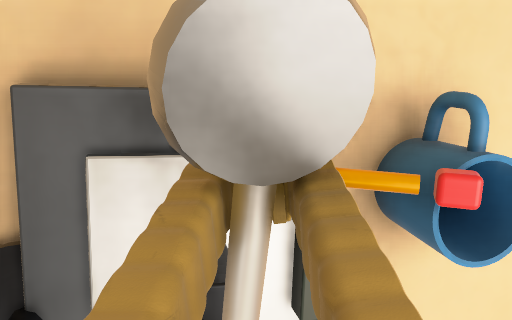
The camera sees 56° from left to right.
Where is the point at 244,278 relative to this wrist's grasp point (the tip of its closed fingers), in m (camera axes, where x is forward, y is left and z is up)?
(-0.053, 0.007, -0.044)

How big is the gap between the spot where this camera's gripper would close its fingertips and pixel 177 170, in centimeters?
7.9

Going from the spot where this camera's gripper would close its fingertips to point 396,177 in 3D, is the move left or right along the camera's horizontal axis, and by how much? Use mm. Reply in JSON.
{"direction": "right", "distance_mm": 79}

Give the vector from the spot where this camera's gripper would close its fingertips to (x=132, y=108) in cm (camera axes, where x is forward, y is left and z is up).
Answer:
(5.5, 7.8, 3.2)

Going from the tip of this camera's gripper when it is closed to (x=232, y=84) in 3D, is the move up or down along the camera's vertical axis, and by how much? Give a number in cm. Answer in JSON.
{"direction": "up", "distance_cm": 2.4}

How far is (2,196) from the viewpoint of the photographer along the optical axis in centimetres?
30.4

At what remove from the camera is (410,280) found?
396mm

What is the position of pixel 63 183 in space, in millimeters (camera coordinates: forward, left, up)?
(288, 116, -14)

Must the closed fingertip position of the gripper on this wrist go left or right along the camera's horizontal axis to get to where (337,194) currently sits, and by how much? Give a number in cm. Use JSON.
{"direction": "right", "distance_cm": 2.4}

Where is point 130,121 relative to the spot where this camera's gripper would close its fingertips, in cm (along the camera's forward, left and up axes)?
(5.7, 7.9, 2.4)

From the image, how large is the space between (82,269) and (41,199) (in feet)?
0.17

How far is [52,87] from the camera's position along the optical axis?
0.28 m

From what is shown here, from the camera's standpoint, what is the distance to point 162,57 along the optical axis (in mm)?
138

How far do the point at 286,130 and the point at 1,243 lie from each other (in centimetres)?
24.2

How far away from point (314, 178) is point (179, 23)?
7.1 cm

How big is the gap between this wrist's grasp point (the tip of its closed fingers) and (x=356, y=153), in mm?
146

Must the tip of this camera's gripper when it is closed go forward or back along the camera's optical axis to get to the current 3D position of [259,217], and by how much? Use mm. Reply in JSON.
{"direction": "back", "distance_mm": 64}

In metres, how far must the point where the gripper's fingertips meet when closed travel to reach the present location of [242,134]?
0.08

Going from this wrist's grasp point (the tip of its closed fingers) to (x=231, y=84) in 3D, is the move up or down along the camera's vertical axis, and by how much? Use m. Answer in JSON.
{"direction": "up", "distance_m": 0.024}

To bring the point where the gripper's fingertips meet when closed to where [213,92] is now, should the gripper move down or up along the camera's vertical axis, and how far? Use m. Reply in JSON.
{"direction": "up", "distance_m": 0.021}
